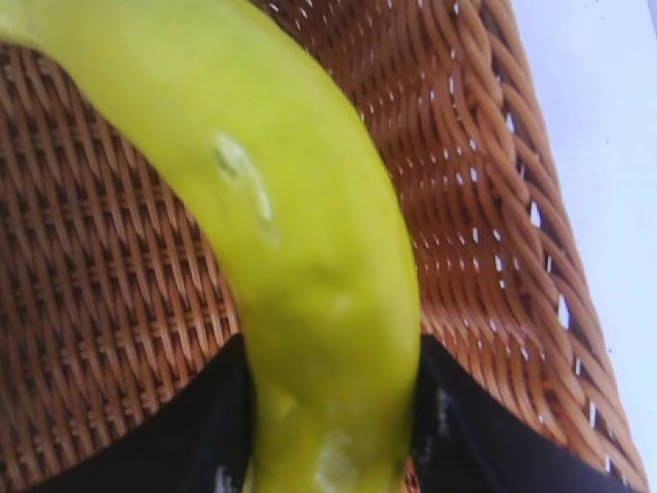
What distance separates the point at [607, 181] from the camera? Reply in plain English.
Along the camera's viewing axis, the point at [607, 181] is 22.3 cm out.
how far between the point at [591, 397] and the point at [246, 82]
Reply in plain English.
Going straight from the point at [591, 397] to the point at [246, 82] covers 10.3 cm.
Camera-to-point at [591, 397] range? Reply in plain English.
The point at [591, 397] has a depth from the camera of 12.2 cm.
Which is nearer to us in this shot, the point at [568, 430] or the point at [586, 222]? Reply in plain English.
Between the point at [568, 430] and the point at [586, 222], the one that comes first in depth is the point at [568, 430].
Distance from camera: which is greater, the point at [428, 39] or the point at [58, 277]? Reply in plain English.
Looking at the point at [428, 39] and the point at [58, 277], the one further back is the point at [58, 277].
